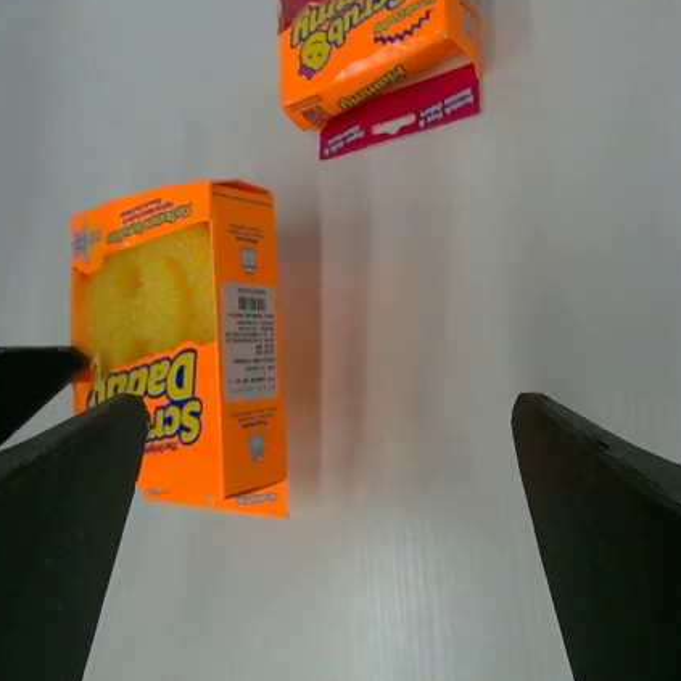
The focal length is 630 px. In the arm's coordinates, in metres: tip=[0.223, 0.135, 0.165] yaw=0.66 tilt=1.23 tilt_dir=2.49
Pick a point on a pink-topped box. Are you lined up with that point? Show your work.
Pink-topped box: pixel (374, 15)
Spot straight below the gripper: (535, 446)
Offset right in the image ~ -0.045 m
Offset up in the image ~ 0.206 m
Image right, in the arm's axes = (cos(yaw), sin(yaw)) = (cos(0.66), sin(0.66)) = (0.790, 0.613)
Image up, in the arm's axes = (-sin(yaw), cos(yaw)) = (-0.613, 0.790)
Move = offset right * image right + offset up * image up = -0.045 * (0.790, 0.613) + 0.206 * (-0.613, 0.790) = (-0.162, 0.135) m
New position = tip + move = (0.223, 0.135) + (-0.162, 0.135) = (0.061, 0.270) m
Length of the move = sqrt((-0.162)**2 + 0.135**2) = 0.211 m
Lined up (within 0.02 m)? 0.211 >= 0.02, so no
